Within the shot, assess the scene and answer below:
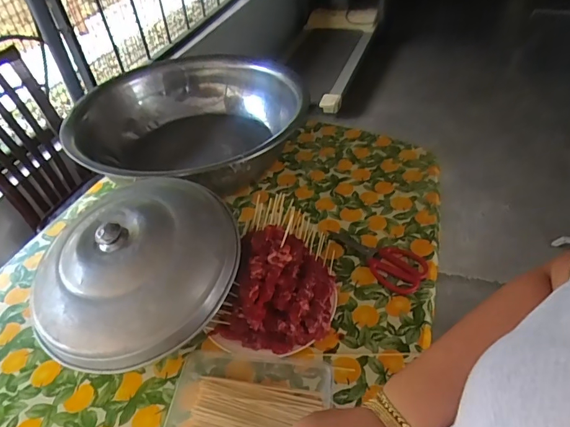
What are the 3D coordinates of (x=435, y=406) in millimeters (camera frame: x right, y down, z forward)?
(130, 167, 363)

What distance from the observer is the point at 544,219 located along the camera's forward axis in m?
2.016

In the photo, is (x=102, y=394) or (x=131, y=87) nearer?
(x=102, y=394)

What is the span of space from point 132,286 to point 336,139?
79.2cm

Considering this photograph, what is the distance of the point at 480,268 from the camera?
183.3cm

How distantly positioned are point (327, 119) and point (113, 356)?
244.2cm

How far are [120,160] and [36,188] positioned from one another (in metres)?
0.557

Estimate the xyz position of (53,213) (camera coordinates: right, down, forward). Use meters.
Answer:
(-0.839, 0.001, 1.535)

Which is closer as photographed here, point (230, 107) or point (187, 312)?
point (187, 312)

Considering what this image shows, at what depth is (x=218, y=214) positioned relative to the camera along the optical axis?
0.736 m

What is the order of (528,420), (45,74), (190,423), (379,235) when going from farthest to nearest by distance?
(45,74) > (379,235) > (190,423) > (528,420)

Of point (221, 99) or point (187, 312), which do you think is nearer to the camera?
point (187, 312)

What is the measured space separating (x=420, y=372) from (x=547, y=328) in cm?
18.3

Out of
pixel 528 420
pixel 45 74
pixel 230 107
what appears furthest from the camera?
pixel 45 74

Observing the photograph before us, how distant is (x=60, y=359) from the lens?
63.9 centimetres

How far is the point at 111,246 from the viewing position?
0.667 m

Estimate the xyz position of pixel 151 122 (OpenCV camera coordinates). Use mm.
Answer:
(-398, -271, 1279)

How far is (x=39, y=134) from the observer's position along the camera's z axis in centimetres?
153.0

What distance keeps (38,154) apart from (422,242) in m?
1.360

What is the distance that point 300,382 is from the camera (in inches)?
26.77

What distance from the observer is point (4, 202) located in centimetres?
146.2

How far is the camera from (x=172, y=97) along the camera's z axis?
4.047ft

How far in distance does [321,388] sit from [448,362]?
1.072ft
